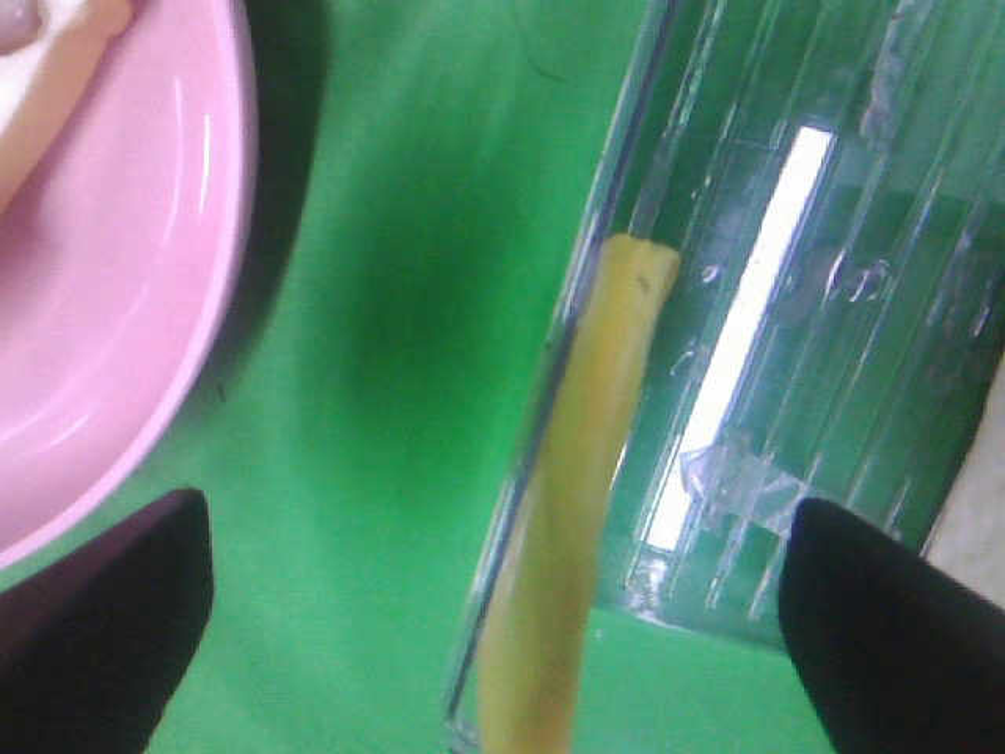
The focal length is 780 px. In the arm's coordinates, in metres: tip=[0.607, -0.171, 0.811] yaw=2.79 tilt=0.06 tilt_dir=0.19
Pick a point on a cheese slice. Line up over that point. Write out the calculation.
Cheese slice: at (47, 74)
Where the gripper would land: (503, 553)
Error right in the picture ≈ -0.085 m
Error up in the picture ≈ 0.065 m
Picture right, in the arm's axes = (cos(yaw), sin(yaw)) = (cos(2.79), sin(2.79)) = (-0.939, 0.344)
Picture up, in the arm's axes = (-sin(yaw), cos(yaw)) = (-0.344, -0.939)
Move = error right × picture right + error up × picture up = -0.085 × (-0.939, 0.344) + 0.065 × (-0.344, -0.939) = (0.057, -0.090) m
Target = tip + move = (0.607, -0.171) + (0.057, -0.090) = (0.664, -0.261) m
Distance to move = √(0.057² + (-0.090)²) = 0.107 m
Lined up already (within 0.02 m)? 0.107 ≥ 0.02, so no
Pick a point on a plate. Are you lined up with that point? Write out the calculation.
Plate: at (123, 231)
Where the gripper would land: (503, 553)
Error right in the picture ≈ -0.083 m
Error up in the picture ≈ 0.032 m
Picture right, in the arm's axes = (cos(yaw), sin(yaw)) = (cos(2.79), sin(2.79)) = (-0.939, 0.344)
Picture up, in the arm's axes = (-sin(yaw), cos(yaw)) = (-0.344, -0.939)
Move = error right × picture right + error up × picture up = -0.083 × (-0.939, 0.344) + 0.032 × (-0.344, -0.939) = (0.067, -0.059) m
Target = tip + move = (0.607, -0.171) + (0.067, -0.059) = (0.674, -0.230) m
Distance to move = √(0.067² + (-0.059)²) = 0.089 m
Lined up (within 0.02 m)? 0.089 ≥ 0.02, so no
